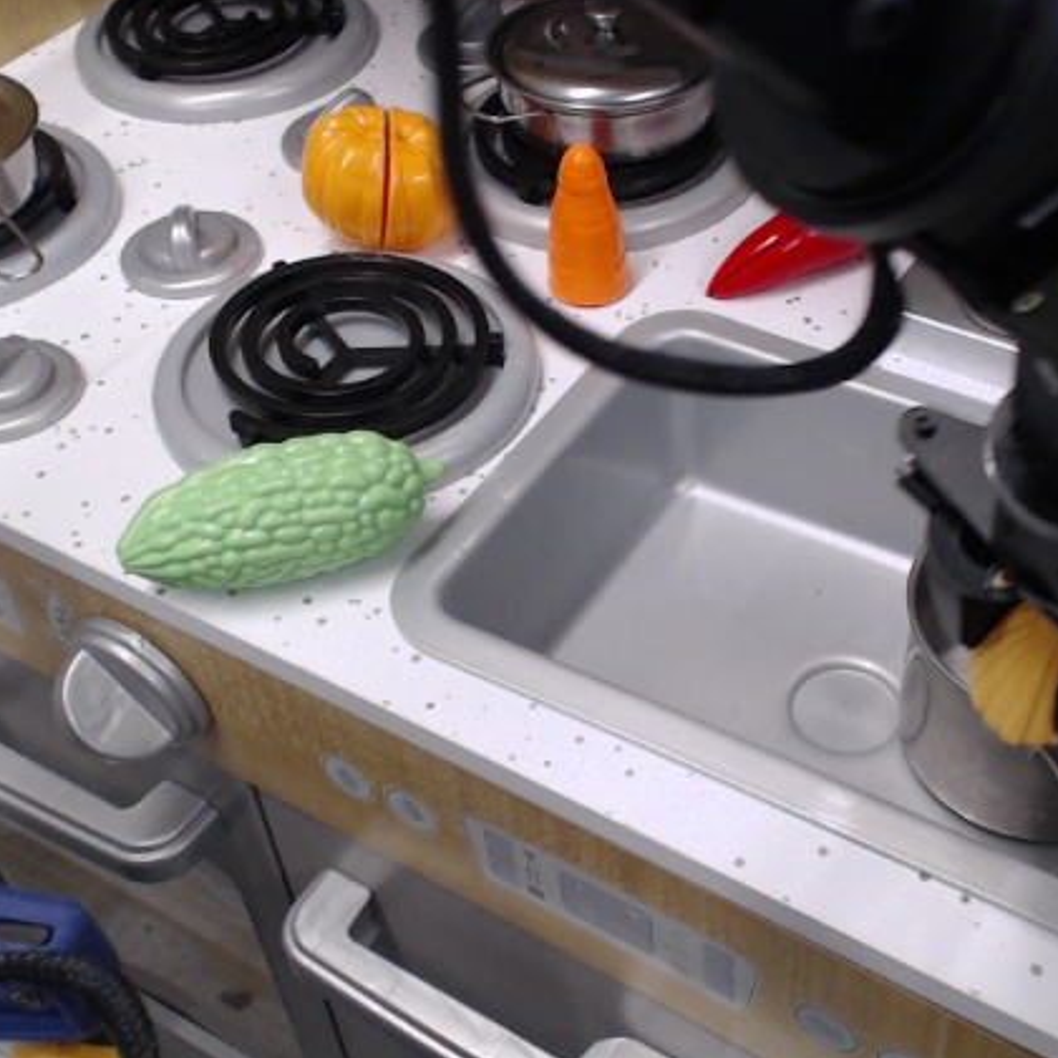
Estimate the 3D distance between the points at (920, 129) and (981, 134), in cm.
0.7
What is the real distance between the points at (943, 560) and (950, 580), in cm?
0.7
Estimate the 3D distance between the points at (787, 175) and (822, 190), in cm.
0.5
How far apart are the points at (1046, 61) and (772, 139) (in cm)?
3.4
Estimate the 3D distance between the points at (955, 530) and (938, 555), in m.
0.008
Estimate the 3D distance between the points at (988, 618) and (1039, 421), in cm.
11.7
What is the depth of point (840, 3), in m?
0.16
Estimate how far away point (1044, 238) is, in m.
0.22
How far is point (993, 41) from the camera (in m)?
0.17
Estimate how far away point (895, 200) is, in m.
0.18
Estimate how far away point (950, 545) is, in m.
0.36
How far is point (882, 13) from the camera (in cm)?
16.7
